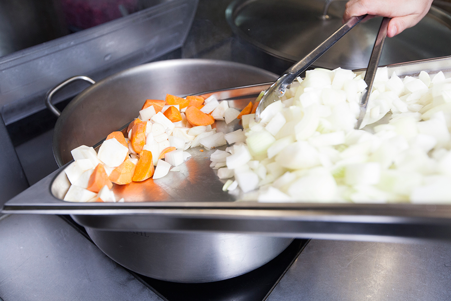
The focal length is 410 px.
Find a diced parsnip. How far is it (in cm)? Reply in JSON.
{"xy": [79, 194], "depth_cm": 45.6}
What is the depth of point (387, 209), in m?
0.342
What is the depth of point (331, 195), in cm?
40.0
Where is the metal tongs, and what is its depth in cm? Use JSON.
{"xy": [319, 52], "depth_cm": 56.8}
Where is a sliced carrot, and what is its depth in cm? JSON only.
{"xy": [138, 136], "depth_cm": 57.7}
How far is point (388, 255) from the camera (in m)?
0.558
